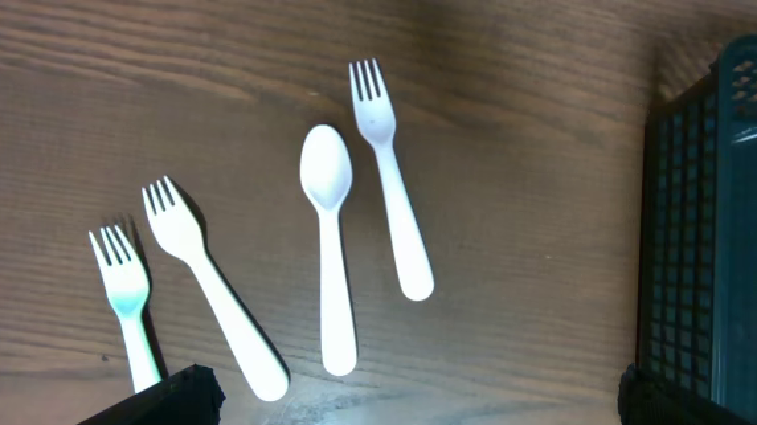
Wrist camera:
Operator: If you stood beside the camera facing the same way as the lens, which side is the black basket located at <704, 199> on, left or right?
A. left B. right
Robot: B
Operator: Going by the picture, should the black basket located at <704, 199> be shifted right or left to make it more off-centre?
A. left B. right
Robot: B
